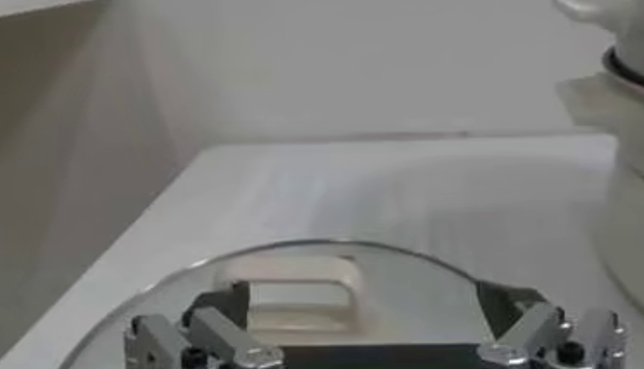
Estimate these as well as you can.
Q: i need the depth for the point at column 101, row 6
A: Estimated at 692 mm.
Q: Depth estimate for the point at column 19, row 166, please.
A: 798 mm or so.
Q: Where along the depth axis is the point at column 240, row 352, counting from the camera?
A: It's about 156 mm away.
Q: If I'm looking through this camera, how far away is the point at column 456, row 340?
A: About 350 mm.
